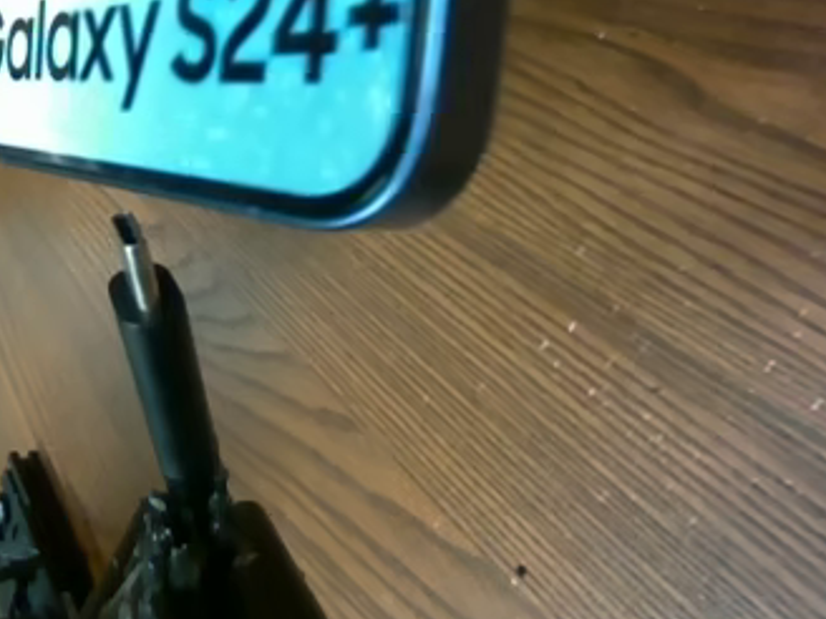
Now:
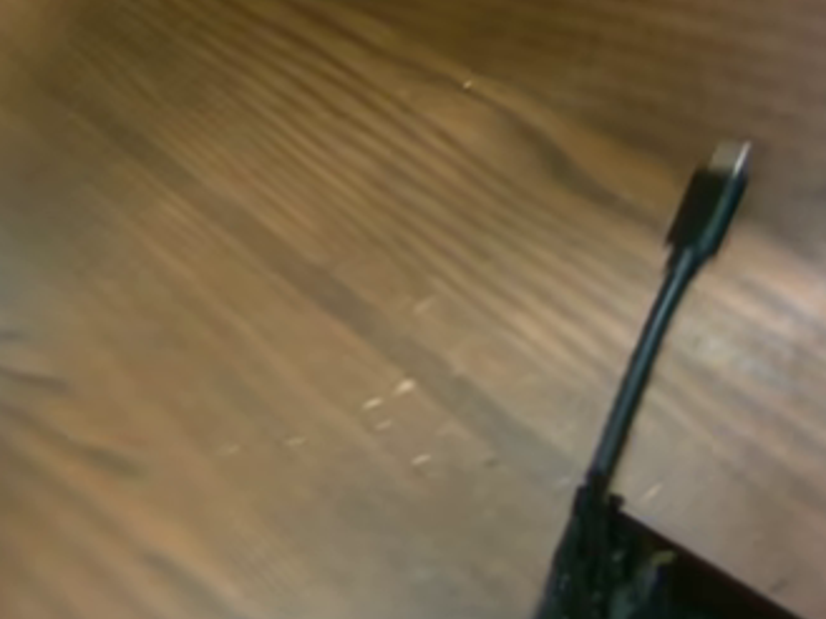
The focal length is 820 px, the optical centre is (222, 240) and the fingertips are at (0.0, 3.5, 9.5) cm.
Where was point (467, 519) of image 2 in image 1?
[637, 443]
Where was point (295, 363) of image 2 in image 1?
[475, 315]
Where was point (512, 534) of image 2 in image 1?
[680, 454]
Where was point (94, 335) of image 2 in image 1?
[310, 311]
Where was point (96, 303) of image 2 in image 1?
[309, 282]
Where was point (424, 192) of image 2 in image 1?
[574, 145]
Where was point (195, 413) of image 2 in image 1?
[397, 369]
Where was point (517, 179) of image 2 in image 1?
[657, 119]
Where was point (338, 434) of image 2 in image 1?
[518, 375]
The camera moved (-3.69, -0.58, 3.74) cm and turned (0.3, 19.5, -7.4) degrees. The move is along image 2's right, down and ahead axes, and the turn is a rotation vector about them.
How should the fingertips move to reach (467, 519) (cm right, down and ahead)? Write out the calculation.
In image 1: (637, 443)
Lens distortion: small
With the camera's turn undone = (637, 443) rotated by (-0.3, -19.5, 7.4) degrees = (303, 458)
Parallax in x = 303 - 467 = -164 px
Pixels from centre = 303 - 222 = 81 px
Depth = (focal length * move right - pixels from centre * move ahead) / parallax = (820 * (-3.69) - 81 * 3.74) / (-164) = (-3025.8 - 302.94) / (-164) = -3328.74 / (-164) = 20.3 cm
Right of the camera = (x - centre x) * depth / focal length = (467 - 222) * 20.3 / 820 = 6.1 cm
Down from the camera = (y - centre y) * depth / focal length = (519 - 240) * 20.3 / 820 = 6.9 cm
Offset = (right, down, depth) - fingertips = (6.1, 6.9, 20.3) - (0.0, 3.5, 9.5) = (6.1, 3.4, 10.8) cm
Between the fingers? no
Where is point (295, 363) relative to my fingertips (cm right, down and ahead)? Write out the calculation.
In image 1: (475, 315)
Lens distortion: small
With the camera's turn undone = (475, 315) rotated by (-0.3, -19.5, 7.4) degrees = (178, 329)
Parallax in x = 178 - 295 = -117 px
Pixels from centre = 178 - 222 = -44 px
Depth = (focal length * move right - pixels from centre * move ahead) / parallax = (820 * (-3.69) - (-44) * 3.74) / (-117) = (-3025.8 - (-164.56)) / (-117) = -2861.24 / (-117) = 24.5 cm
Right of the camera = (x - centre x) * depth / focal length = (295 - 222) * 24.5 / 820 = 2.2 cm
Down from the camera = (y - centre y) * depth / focal length = (363 - 240) * 24.5 / 820 = 3.7 cm
Offset = (right, down, depth) - fingertips = (2.2, 3.7, 24.5) - (0.0, 3.5, 9.5) = (2.2, 0.2, 15.0) cm
Between the fingers? no
